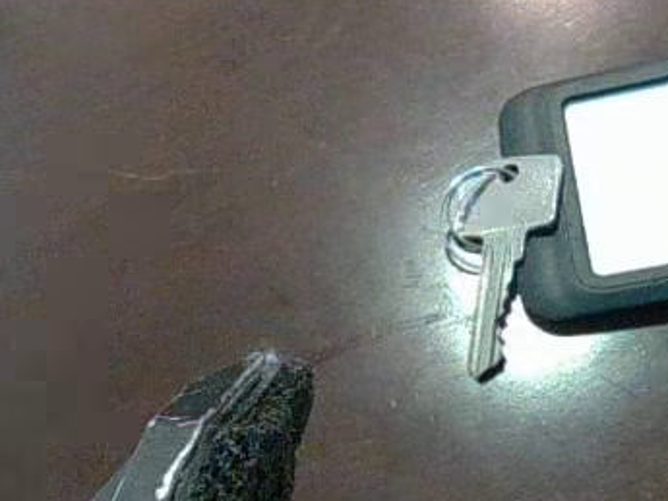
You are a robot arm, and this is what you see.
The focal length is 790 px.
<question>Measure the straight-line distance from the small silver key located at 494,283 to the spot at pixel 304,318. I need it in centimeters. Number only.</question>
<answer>5.1</answer>
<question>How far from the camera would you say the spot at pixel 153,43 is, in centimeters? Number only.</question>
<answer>28.6</answer>
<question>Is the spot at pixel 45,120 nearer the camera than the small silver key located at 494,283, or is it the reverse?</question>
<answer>small silver key located at 494,283</answer>
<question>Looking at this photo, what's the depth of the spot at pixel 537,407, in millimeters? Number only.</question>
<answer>169</answer>
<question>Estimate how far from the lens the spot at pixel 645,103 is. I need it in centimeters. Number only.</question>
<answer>19.5</answer>
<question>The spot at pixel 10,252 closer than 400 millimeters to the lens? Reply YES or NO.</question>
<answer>YES</answer>
